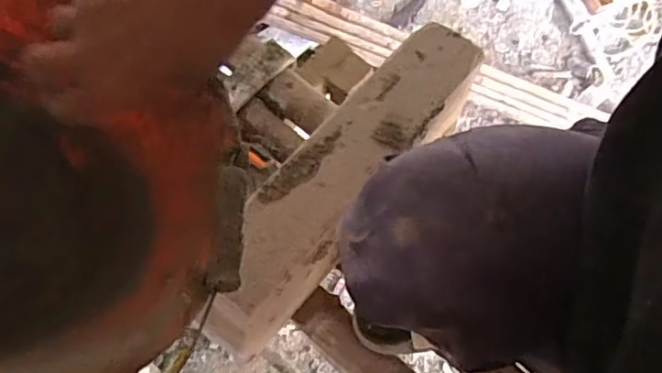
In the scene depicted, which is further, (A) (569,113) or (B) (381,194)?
(A) (569,113)

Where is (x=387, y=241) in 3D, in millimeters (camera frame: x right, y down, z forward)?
(31, 30, 316)

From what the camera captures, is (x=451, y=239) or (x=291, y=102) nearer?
(x=451, y=239)

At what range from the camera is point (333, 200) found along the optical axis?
20.56 inches

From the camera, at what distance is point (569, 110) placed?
2594 mm

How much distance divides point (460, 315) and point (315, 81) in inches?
22.93

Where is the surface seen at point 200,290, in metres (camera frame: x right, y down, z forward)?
(-0.077, 0.061, 0.341)

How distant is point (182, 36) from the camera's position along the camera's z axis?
31.2cm

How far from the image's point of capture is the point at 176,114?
431mm

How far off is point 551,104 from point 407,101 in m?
2.245

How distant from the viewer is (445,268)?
30.0cm

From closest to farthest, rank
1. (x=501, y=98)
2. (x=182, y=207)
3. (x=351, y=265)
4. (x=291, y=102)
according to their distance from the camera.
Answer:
(x=351, y=265)
(x=182, y=207)
(x=291, y=102)
(x=501, y=98)

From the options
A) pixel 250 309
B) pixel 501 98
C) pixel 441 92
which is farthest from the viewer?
pixel 501 98

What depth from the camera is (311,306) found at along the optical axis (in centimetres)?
69.1

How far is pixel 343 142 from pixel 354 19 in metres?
2.040

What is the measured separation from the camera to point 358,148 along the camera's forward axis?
53.8 cm

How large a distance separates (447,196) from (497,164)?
0.039 metres

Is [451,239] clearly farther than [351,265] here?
No

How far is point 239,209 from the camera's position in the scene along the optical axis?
14.16 inches

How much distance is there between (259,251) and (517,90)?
227.4 cm

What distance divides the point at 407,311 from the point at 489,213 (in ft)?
0.221

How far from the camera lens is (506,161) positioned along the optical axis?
328 millimetres

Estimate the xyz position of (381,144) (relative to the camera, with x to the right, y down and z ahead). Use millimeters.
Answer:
(47, -39, 538)
